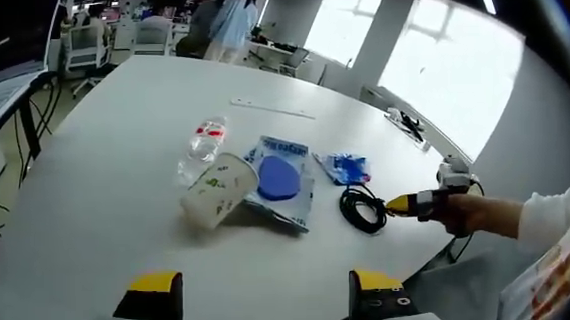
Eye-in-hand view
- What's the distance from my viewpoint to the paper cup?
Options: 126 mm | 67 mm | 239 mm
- 239 mm
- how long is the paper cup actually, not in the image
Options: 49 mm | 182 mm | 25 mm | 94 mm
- 94 mm
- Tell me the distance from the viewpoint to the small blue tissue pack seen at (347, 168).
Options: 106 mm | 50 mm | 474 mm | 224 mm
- 474 mm
